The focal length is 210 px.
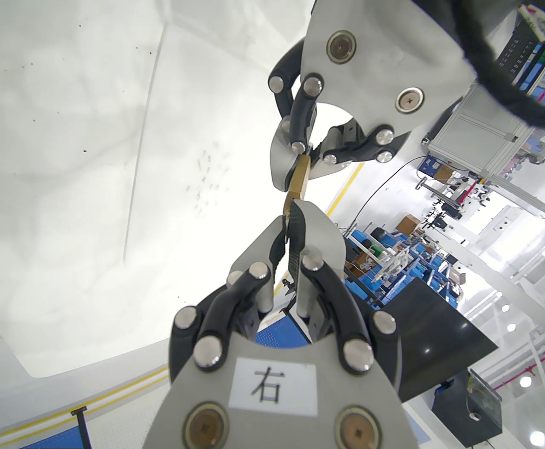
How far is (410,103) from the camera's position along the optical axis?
92mm

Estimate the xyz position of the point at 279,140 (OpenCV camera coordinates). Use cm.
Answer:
(0.2, -4.6, 12.5)

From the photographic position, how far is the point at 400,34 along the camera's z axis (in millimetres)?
74

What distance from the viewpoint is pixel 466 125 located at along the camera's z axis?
2.586 meters

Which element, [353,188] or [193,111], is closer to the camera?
[193,111]

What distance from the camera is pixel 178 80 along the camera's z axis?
18.7cm

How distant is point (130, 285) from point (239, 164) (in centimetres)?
26.7

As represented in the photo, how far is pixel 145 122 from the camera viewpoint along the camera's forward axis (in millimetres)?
193

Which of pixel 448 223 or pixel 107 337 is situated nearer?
pixel 107 337

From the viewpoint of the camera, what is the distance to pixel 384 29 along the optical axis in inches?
2.93

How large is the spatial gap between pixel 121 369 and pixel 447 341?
3308 mm

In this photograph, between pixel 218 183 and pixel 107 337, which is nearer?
pixel 218 183

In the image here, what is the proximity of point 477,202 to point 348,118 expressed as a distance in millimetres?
7079

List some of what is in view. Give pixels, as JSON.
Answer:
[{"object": "key", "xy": [289, 207]}]

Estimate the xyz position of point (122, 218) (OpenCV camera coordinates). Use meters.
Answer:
(-0.192, 0.005, 0.240)

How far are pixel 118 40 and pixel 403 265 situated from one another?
3.456 metres

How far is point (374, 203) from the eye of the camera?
3325 millimetres

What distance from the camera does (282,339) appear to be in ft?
10.814
